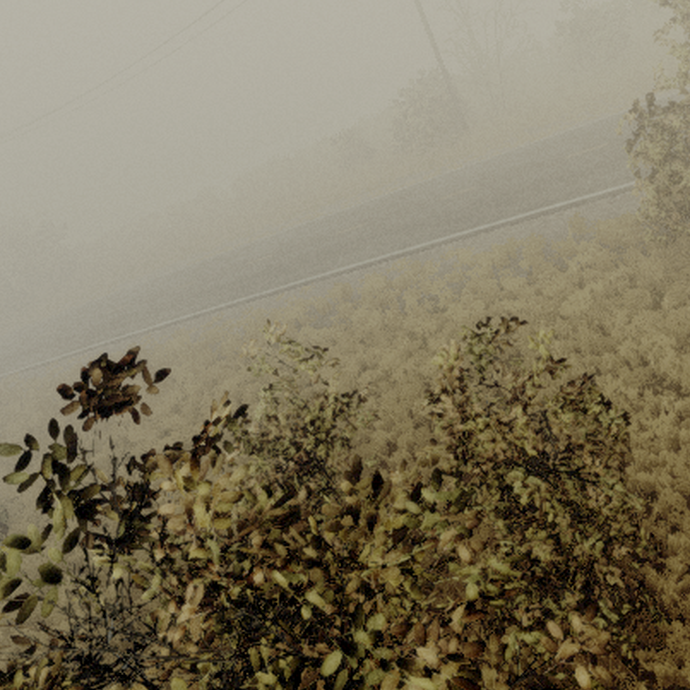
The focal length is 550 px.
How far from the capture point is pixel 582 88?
77.2 ft

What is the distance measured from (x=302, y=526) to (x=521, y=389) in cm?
308

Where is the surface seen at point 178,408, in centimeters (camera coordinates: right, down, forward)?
(-491, 181, 1790)

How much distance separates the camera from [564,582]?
19.2ft

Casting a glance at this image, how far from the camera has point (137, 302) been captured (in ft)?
99.2

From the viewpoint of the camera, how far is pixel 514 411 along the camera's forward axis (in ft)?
17.7

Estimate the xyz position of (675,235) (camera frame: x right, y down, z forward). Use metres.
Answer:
(7.13, -2.37, 10.76)

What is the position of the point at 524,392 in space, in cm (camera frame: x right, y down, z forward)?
(197, 50, 580)

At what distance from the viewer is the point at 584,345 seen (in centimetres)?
1008

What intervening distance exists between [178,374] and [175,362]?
1.15m

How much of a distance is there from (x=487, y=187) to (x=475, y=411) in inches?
615

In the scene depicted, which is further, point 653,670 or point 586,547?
point 653,670

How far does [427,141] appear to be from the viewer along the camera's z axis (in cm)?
2738

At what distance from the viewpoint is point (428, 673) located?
236 centimetres

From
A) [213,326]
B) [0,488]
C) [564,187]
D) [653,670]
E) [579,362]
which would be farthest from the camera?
[213,326]

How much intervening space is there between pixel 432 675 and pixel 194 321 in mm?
22557

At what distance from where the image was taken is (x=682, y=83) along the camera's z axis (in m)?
8.43

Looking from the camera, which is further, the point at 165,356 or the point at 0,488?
the point at 165,356

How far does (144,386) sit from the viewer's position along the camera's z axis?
19959 mm

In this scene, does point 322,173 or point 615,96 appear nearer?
point 615,96

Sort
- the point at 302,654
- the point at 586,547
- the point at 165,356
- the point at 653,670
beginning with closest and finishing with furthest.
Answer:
1. the point at 302,654
2. the point at 586,547
3. the point at 653,670
4. the point at 165,356

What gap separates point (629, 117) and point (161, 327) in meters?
20.6
